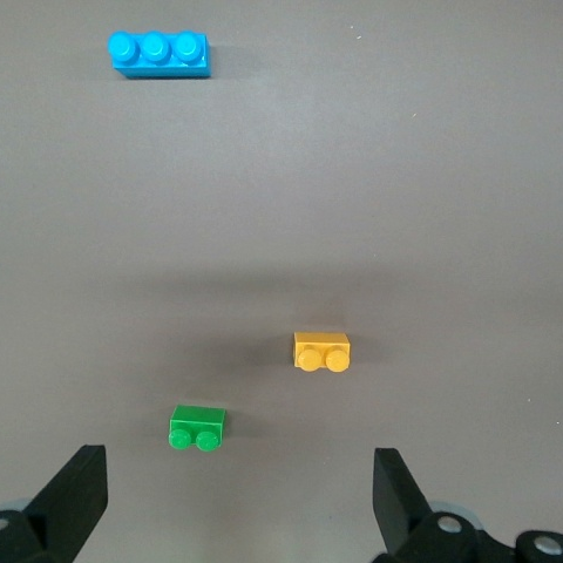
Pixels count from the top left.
In the camera's view, would moving the gripper a little to the right bring it sideways nearer to the green two-stud brick near (198, 428)?
A. yes
B. no
B
After a horizontal flip of the picture, which one should I tell a viewer is the rightmost, the yellow block near (323, 350) or the green two-stud brick near (198, 428)?
A. the yellow block
B. the green two-stud brick
B
If this picture were rotated 90 degrees counterclockwise, which of the green two-stud brick near (198, 428) or the blue three-stud brick near (160, 53) would be further left?
A. the green two-stud brick
B. the blue three-stud brick
B
